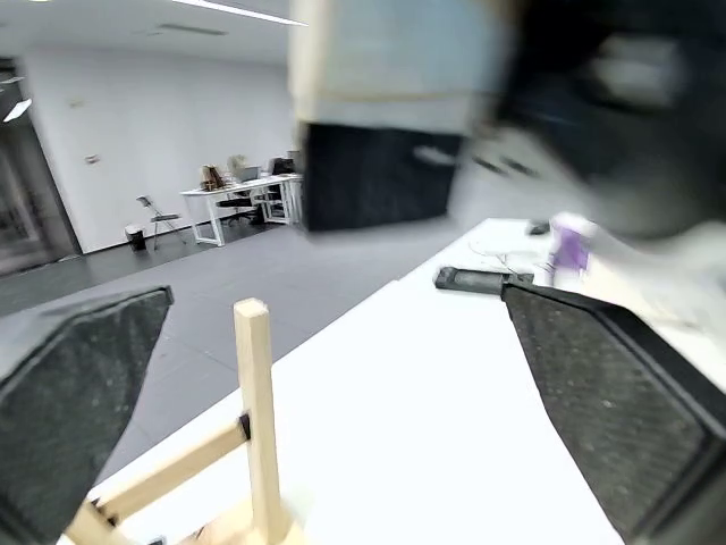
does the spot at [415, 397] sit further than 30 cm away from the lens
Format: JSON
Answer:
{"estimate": true}
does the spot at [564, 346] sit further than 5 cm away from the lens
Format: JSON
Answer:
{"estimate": true}
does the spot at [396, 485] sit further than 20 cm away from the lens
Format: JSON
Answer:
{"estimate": true}
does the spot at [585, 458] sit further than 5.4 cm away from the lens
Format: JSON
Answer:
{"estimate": true}
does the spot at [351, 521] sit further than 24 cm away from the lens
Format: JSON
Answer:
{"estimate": true}
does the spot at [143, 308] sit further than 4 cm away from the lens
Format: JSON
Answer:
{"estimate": true}
